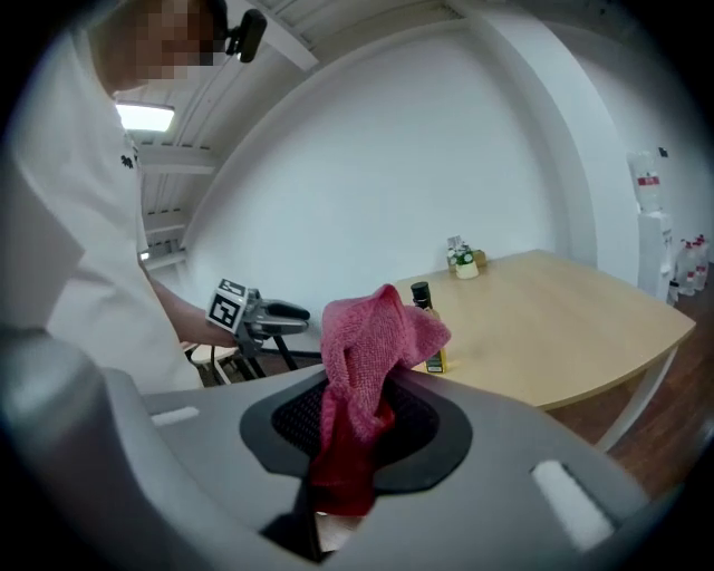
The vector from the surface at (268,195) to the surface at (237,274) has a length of 47.6 in.
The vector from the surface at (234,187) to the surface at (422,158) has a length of 78.4 in.
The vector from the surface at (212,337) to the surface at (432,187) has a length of 48.7 in.
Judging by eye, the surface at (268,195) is 55.4 in from the camera.
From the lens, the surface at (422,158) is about 35.3 in away.
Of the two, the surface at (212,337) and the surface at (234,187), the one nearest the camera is the surface at (212,337).
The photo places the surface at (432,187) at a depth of 36.9 in.
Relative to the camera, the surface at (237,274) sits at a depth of 78.1 in.
